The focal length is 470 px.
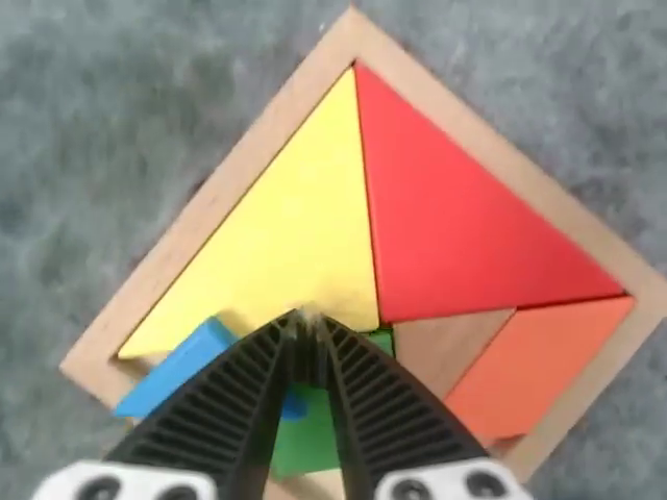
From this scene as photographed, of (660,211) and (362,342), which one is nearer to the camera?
(362,342)

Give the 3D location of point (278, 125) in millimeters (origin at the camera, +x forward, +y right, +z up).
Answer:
(124, -13, 31)

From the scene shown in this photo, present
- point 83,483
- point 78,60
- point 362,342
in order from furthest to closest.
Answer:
1. point 78,60
2. point 362,342
3. point 83,483

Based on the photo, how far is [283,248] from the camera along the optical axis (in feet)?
0.410

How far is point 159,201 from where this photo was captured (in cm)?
13.4

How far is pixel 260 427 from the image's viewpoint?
0.091 meters

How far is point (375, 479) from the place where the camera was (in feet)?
0.252

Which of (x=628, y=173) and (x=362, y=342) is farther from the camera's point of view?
(x=628, y=173)

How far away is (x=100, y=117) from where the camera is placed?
5.20 inches

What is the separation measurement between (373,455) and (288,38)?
109 mm

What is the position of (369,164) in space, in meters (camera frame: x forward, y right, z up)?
(0.125, 0.011, 0.021)

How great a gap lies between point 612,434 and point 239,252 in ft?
0.415

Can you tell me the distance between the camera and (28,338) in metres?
0.135

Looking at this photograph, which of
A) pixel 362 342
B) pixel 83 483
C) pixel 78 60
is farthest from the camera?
pixel 78 60

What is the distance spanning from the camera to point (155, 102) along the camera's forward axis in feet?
0.435

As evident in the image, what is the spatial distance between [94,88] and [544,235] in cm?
13.0

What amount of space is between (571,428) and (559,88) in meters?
0.102

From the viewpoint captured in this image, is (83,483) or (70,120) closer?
(83,483)

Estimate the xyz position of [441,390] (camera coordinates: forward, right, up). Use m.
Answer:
(0.130, 0.031, -0.040)

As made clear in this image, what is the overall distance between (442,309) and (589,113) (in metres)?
0.072

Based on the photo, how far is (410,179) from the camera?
0.125m

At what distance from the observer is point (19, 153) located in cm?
13.2

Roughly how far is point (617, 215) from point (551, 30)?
0.057m
